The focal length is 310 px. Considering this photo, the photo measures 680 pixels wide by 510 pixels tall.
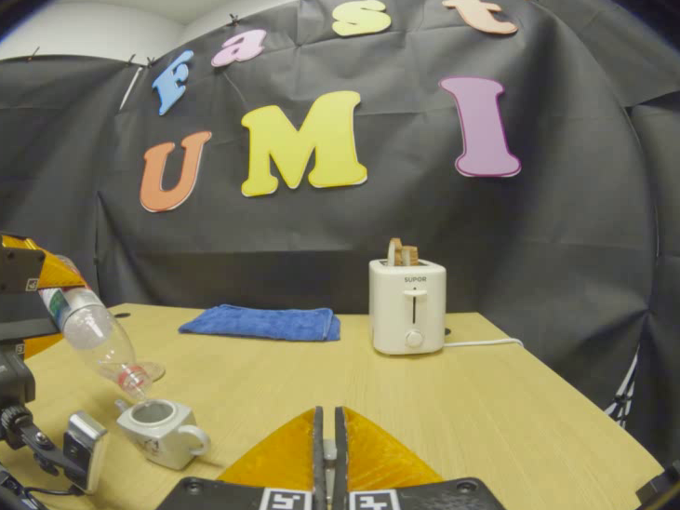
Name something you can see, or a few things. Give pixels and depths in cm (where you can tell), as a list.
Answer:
- teapot [161,429]: 15.8 cm
- folded blue cloth [261,321]: 61.4 cm
- white toaster [406,304]: 45.1 cm
- bottle [103,348]

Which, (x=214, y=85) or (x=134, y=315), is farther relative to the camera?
(x=214, y=85)

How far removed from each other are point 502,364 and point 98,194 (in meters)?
1.481

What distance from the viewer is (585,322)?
0.505 meters

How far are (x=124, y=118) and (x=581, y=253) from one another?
5.868 ft

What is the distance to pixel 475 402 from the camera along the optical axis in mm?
284

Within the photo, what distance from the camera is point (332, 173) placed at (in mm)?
716

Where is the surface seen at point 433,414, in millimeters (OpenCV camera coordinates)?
(107, 199, 272)

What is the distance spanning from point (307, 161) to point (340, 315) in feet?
1.511

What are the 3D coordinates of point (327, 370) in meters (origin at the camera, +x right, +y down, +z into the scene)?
(-0.018, 0.197, 0.413)

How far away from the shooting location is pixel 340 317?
715 millimetres

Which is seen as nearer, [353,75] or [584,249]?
[584,249]

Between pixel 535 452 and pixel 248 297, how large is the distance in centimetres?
75.8

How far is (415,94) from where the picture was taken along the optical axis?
2.077 feet

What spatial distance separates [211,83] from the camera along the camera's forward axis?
86.5cm

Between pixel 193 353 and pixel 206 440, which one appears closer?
pixel 206 440

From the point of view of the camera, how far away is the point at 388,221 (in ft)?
2.205

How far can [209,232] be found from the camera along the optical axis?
2.661 ft
